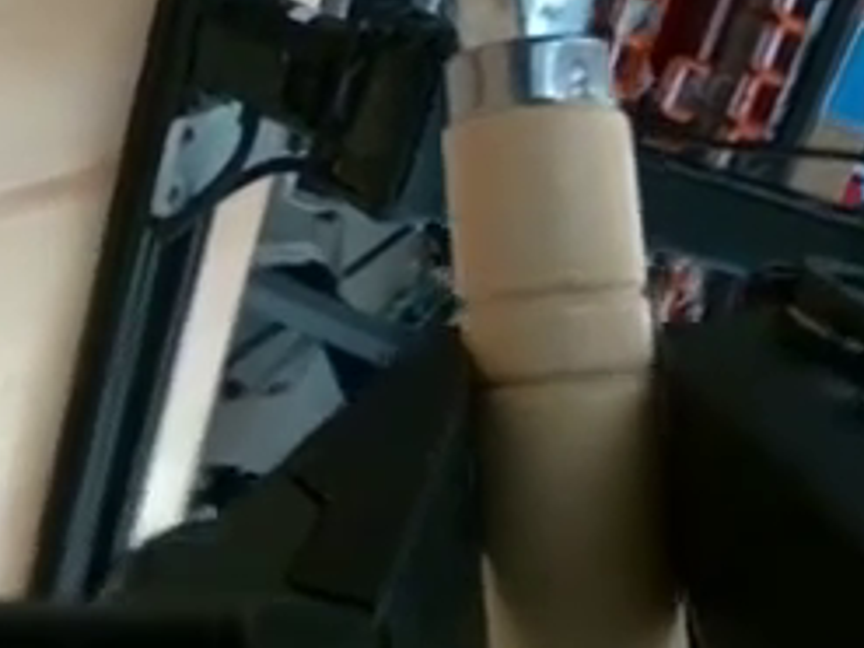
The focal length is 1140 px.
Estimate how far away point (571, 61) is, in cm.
10.0
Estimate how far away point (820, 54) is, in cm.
200.4
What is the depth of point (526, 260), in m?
0.096
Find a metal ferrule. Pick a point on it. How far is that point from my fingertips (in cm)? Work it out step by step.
Where the fingertips would meet: pixel (556, 369), depth: about 10.9 cm
Metal ferrule: pixel (515, 75), depth: about 9.9 cm
Forward = object depth - fingertip depth = 9.9 - 10.9 = -1.0 cm
Right of the fingertips: about -0.4 cm
Down from the fingertips: about -2.7 cm
Total distance = sqrt(forward^2 + right^2 + down^2) = sqrt((-1.0)^2 + (-0.4)^2 + (-2.7)^2) = 2.9 cm
